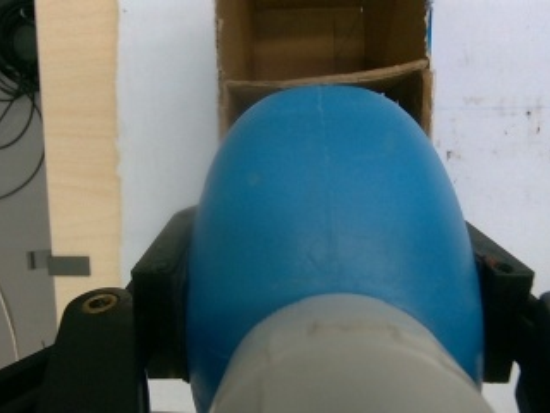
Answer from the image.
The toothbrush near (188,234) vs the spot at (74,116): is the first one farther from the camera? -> No toothbrush in view.
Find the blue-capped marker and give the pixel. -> Not in view.
Depth estimate for the spot at (485,81), please. In cm, please. Roughly is fine. -> Approx. 31 centimetres.
Find a blue bottle. Give the pixel, then the depth in cm. -> (329,224), 7 centimetres
